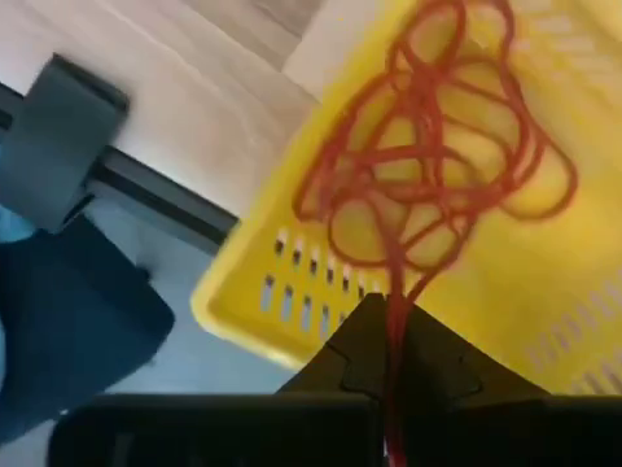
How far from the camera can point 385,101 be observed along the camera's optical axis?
13.5 centimetres

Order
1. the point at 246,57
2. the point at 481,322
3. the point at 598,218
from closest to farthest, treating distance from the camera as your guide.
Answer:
the point at 246,57
the point at 598,218
the point at 481,322

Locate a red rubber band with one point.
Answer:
(428, 155)

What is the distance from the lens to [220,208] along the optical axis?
0.528ft

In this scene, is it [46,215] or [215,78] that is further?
[46,215]

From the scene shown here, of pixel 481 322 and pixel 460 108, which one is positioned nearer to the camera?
pixel 460 108

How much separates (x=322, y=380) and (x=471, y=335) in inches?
5.70

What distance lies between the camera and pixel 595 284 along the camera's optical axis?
16.5 cm

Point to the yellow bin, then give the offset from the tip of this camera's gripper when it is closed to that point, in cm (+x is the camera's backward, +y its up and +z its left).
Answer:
(603, 247), offset (-5.2, 1.4, -9.8)

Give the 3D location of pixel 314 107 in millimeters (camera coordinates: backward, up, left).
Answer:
(-140, 42, -1)

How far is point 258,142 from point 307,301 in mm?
57

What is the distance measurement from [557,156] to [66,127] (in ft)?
0.543

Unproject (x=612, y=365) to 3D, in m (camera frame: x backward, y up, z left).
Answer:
(-0.150, -0.050, -0.115)

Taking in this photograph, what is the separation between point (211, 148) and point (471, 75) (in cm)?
9.0

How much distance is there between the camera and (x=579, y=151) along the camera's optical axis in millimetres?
141

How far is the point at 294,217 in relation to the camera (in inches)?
6.02

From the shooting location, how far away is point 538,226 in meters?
0.157

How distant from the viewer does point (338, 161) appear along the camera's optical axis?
14.3 cm

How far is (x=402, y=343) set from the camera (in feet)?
0.266
